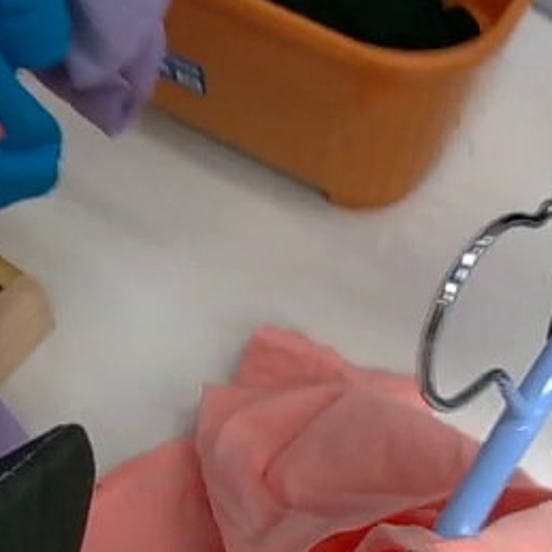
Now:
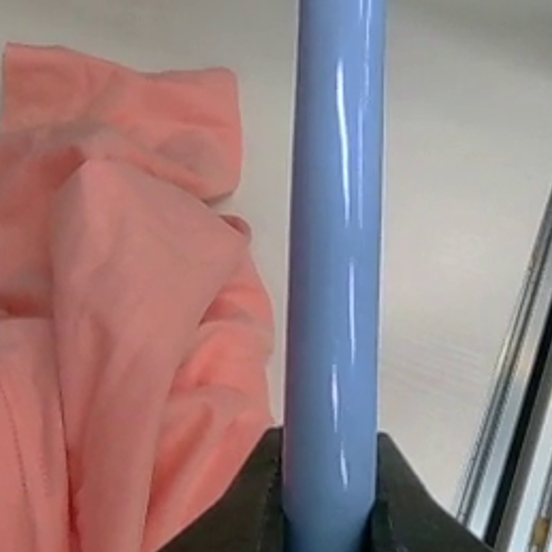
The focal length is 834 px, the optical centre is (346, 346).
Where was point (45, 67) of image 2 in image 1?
[283, 350]
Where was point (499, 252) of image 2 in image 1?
out of view
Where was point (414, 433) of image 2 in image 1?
out of view
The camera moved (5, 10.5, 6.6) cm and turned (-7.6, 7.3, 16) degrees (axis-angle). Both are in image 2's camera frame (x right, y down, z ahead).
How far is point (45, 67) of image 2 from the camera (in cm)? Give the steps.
Same point in image 1: (283, 350)
Lens distortion: small
Corrected for the turn = (283, 350) rotated by (7.6, -7.3, -16) degrees = (163, 272)
Disparity in y = 272 − 67 = 205 px
Pixels from centre = 272 − 346 = -74 px
Depth = (focal length × move down − pixels from centre × move ahead) ÷ disparity = (834 × 10.5 − (-74) × 6.6) ÷ 205 = (8757 − (-488.4)) ÷ 205 = 9245.4 ÷ 205 = 45.1 cm
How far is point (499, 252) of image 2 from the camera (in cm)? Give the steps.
Same point in image 1: out of view, so can't triangulate
Depth by eye ≈ 46.6 cm
